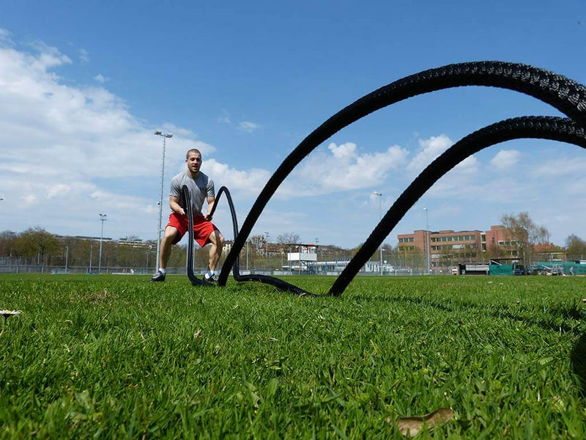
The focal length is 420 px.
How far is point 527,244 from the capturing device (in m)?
72.9

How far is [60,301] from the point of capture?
358cm

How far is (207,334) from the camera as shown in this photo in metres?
2.26

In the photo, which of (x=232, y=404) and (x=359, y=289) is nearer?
(x=232, y=404)

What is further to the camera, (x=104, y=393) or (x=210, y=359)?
(x=210, y=359)

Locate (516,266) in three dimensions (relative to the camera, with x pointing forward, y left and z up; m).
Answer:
(56.16, -30.24, -6.28)

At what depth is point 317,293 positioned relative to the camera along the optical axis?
5.13 metres

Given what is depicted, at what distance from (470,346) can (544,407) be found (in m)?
0.78

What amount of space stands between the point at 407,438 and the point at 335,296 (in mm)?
3299

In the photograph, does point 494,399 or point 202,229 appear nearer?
point 494,399

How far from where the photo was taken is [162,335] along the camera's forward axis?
7.11 ft

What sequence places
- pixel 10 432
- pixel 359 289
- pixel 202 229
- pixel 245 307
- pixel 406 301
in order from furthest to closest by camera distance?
pixel 202 229 → pixel 359 289 → pixel 406 301 → pixel 245 307 → pixel 10 432

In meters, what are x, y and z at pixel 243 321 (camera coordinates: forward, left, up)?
(2.67, 0.32, -0.65)

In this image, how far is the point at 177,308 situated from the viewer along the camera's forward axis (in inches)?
131

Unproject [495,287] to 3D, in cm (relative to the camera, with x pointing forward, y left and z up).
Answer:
(780, -380, -126)

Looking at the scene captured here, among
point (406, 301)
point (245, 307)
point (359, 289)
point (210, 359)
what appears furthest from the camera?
point (359, 289)

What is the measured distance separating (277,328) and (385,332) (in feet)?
2.08

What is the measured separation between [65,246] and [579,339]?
8449cm

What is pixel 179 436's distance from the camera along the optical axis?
3.52 feet

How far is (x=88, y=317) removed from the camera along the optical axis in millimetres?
2637

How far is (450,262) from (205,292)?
76.1 meters

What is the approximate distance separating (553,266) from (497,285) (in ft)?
188

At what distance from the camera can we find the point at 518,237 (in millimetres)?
72750
